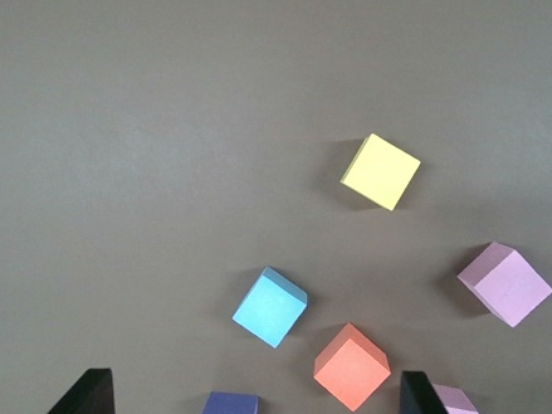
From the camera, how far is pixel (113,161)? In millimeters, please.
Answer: Depth: 596 millimeters.
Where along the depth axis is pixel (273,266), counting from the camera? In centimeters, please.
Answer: Depth: 59.3 centimeters.
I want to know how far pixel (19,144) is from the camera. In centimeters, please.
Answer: I'd say 60.2 centimeters.
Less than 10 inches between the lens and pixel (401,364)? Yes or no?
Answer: no
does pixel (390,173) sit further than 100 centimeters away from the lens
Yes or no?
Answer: no
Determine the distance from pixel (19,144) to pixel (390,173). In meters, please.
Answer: They're about 0.446 meters apart.
